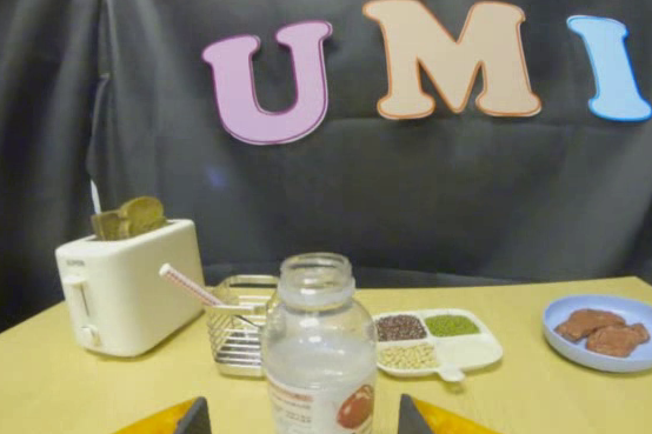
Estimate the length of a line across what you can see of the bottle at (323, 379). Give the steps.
Physical size ≈ 5.3 cm
Opposite edges: (266, 379), (376, 379)
Apparent size = 376 - 266 = 110 px
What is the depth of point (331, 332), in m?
0.171
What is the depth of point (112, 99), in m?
0.815
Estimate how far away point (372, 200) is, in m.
0.736
